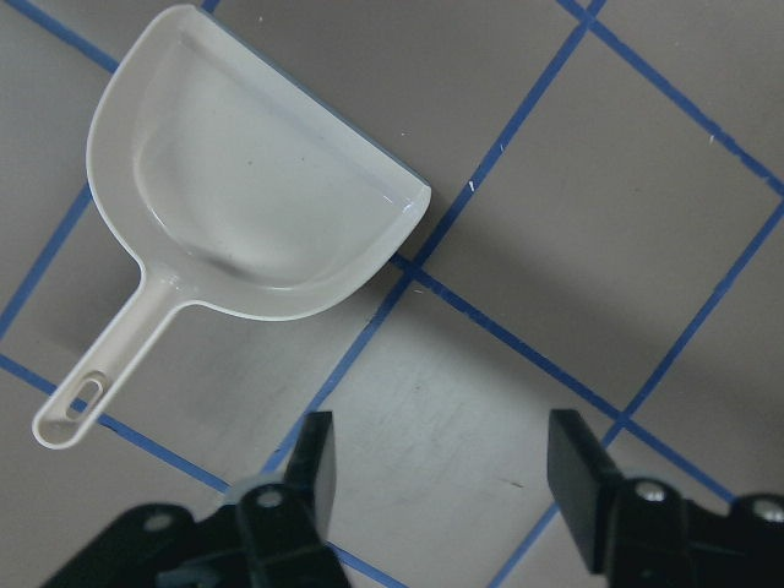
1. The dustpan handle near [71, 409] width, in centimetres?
roughly 3 centimetres
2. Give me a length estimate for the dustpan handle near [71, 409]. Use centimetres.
roughly 13 centimetres
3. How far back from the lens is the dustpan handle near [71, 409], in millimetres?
roughly 405 millimetres
